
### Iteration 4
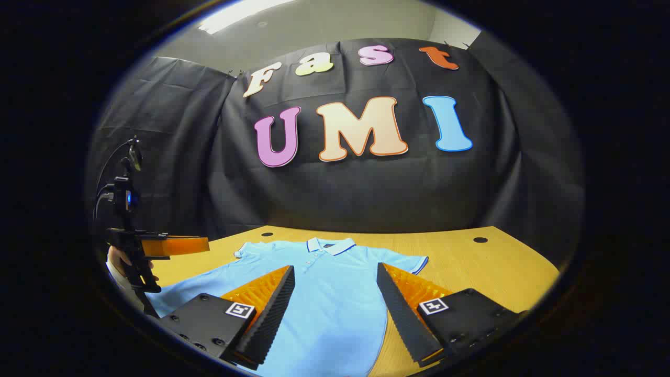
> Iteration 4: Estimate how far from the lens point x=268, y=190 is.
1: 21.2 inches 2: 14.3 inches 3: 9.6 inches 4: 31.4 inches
4: 31.4 inches
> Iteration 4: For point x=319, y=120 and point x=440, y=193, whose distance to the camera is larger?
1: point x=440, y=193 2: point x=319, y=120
2: point x=319, y=120

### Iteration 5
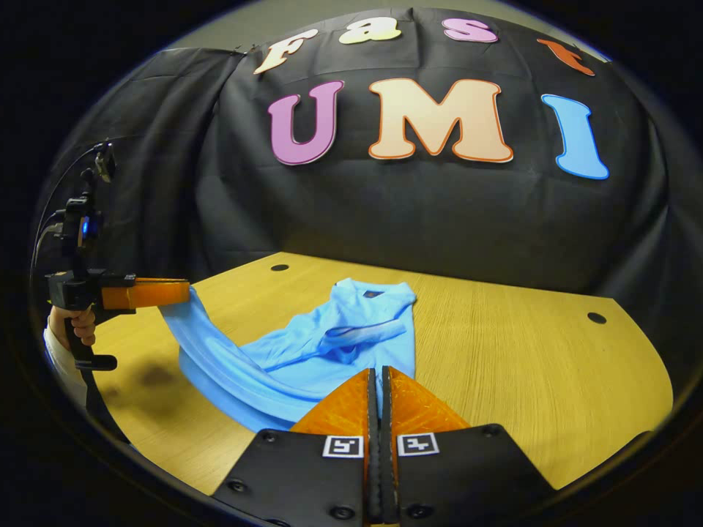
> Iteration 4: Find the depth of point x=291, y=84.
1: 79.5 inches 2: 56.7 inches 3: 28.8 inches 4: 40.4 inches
3: 28.8 inches
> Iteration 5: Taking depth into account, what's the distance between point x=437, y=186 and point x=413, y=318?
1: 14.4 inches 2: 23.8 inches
1: 14.4 inches
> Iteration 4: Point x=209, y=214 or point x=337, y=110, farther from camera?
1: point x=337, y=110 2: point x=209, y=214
2: point x=209, y=214
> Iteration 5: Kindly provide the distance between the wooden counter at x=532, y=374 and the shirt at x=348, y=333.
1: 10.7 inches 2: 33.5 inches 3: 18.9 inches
1: 10.7 inches
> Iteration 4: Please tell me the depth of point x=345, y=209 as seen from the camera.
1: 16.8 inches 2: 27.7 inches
2: 27.7 inches
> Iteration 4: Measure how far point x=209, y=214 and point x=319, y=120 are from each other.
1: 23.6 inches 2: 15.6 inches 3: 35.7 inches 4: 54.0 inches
3: 35.7 inches
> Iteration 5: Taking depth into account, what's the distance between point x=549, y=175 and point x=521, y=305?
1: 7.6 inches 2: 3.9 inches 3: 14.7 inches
3: 14.7 inches
